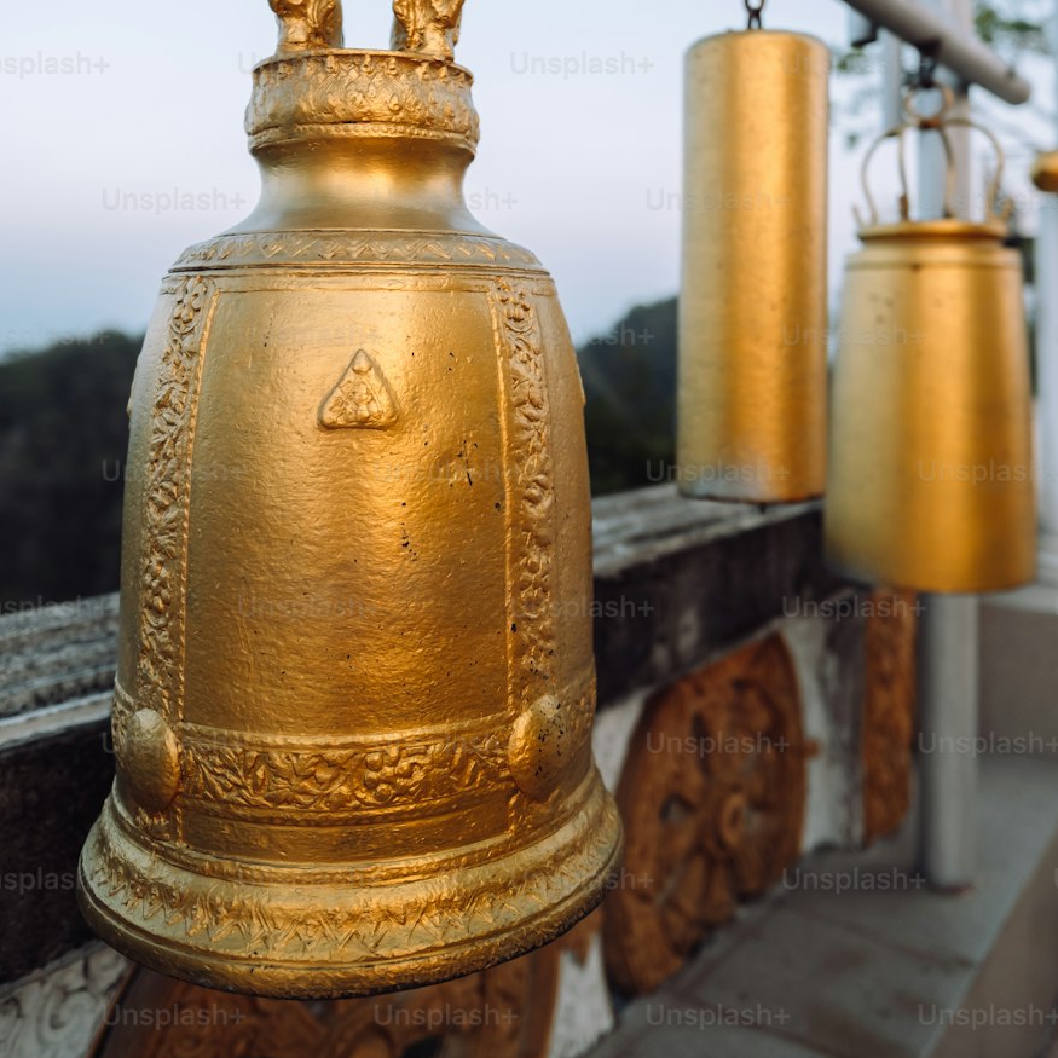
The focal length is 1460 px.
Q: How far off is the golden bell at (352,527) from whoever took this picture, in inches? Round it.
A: 25 inches
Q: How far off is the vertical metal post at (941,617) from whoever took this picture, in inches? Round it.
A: 67 inches
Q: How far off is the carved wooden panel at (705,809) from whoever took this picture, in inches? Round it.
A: 62 inches
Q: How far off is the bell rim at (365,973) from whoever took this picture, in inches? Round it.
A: 24 inches
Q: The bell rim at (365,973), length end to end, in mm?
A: 221 millimetres
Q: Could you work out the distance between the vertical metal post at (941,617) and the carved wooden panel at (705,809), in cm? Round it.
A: 37 centimetres
